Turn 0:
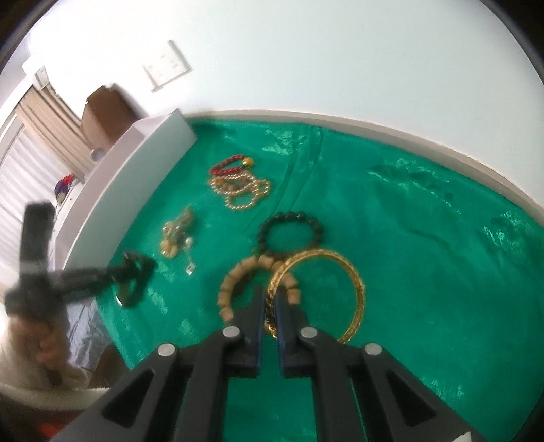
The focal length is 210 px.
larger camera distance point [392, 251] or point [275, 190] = point [275, 190]
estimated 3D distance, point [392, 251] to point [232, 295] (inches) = 7.3
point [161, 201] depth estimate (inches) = 14.9
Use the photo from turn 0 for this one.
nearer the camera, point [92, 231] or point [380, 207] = point [380, 207]
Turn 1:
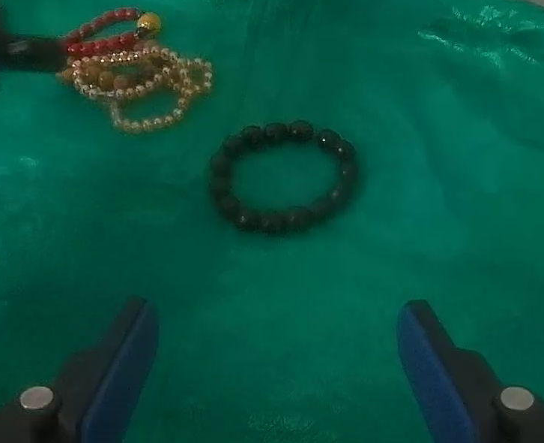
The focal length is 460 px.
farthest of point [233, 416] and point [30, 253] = point [30, 253]
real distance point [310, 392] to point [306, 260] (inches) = 2.6
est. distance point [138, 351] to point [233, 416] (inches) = 4.6
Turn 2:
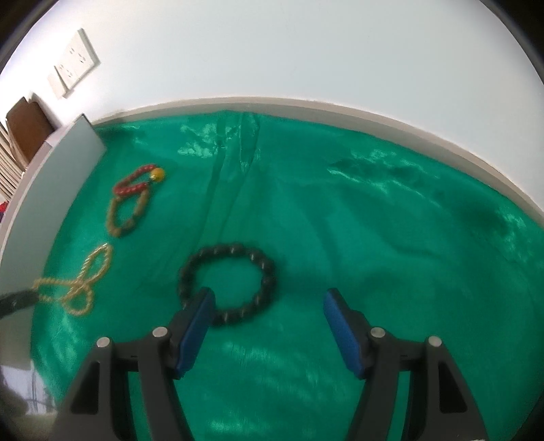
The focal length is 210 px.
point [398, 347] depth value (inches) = 2.4
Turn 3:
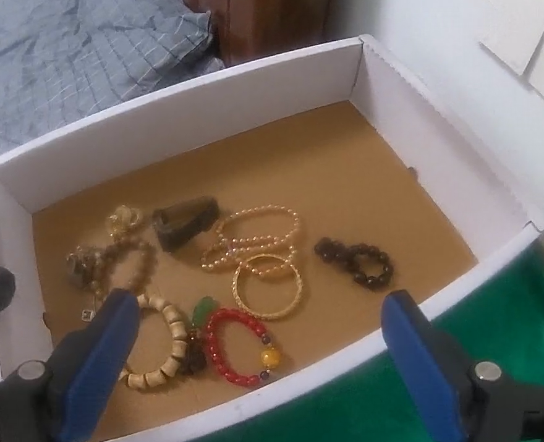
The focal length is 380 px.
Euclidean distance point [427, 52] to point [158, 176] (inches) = 14.7
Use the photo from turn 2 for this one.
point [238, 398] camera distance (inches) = 4.5
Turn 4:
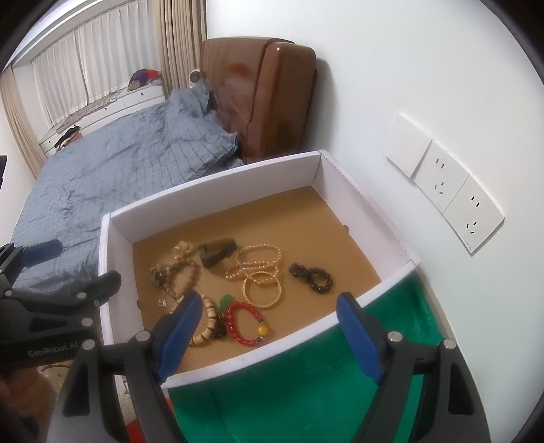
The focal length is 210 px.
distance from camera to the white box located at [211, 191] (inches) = 15.2
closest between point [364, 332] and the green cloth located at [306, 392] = point [364, 332]
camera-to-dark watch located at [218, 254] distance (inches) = 13.9
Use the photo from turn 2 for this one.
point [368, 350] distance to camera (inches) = 2.6
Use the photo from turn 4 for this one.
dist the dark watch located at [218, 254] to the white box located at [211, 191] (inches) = 4.9
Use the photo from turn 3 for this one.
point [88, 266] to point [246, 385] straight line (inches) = 7.6
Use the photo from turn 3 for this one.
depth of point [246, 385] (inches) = 12.3
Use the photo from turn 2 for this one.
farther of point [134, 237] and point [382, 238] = point [134, 237]
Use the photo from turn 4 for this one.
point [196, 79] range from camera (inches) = 69.6
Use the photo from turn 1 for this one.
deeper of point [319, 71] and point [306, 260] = point [319, 71]
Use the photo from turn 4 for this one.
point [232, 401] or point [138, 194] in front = point [232, 401]
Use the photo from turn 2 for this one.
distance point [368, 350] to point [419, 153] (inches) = 7.3
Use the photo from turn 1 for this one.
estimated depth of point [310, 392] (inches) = 8.0
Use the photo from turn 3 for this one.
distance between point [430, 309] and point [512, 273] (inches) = 7.6
